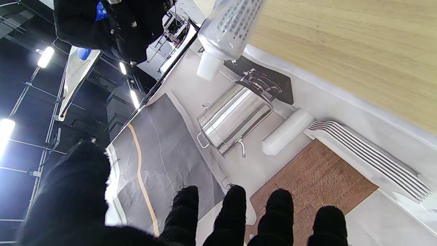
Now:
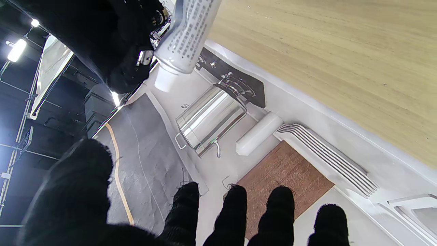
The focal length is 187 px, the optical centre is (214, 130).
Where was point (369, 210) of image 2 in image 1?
[422, 217]
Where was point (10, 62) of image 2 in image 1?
[40, 68]
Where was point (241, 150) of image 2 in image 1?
[268, 149]
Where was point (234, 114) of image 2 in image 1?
[259, 112]
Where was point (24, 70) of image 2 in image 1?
[52, 76]
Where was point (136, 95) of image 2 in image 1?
[156, 95]
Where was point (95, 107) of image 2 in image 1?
[116, 109]
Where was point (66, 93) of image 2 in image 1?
[89, 95]
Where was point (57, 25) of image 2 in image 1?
moved
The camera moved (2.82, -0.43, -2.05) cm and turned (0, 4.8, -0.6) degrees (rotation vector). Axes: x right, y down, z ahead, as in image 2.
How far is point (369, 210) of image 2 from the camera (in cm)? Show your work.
Same point in image 1: (422, 217)
Lens distortion: too large to triangulate
Depth: about 39.7 cm
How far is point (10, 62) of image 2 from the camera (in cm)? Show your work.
Same point in image 1: (40, 68)
Lens distortion: too large to triangulate
Depth: about 376.5 cm
